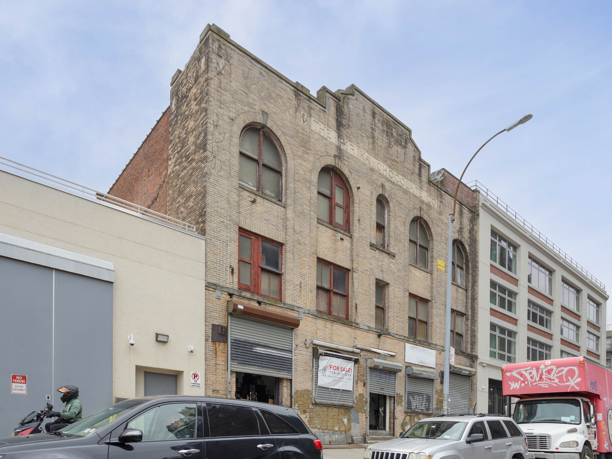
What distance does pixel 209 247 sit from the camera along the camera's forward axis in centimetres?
1701

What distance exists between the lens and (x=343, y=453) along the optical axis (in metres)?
17.6

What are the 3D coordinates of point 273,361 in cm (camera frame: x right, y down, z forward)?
(-99, 399, 1824)

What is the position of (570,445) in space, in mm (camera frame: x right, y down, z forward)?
(6280, 5135, 14422)

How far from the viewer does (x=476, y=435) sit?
11301 millimetres

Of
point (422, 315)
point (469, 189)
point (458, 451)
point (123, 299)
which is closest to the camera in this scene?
point (458, 451)

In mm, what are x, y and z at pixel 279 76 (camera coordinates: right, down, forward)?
(-889, -5159, 20370)

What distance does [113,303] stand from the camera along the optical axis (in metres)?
14.3

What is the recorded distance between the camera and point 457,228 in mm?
29311

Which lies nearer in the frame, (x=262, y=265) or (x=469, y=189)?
(x=262, y=265)

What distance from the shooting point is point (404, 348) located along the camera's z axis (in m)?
24.0

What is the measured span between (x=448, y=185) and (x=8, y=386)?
23566 millimetres

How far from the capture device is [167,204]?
1954 cm

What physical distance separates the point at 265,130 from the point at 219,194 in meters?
3.39

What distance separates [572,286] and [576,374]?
3112cm

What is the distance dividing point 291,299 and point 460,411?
13.3 meters

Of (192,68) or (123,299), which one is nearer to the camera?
(123,299)

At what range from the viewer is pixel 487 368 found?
30.1 metres

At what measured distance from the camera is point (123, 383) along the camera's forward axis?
1408 cm

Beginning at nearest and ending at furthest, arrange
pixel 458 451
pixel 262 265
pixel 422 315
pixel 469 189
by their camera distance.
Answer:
pixel 458 451, pixel 262 265, pixel 422 315, pixel 469 189

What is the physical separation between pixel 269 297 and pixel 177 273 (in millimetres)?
3607

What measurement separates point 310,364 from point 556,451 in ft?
25.5

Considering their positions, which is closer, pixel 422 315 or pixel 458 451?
pixel 458 451
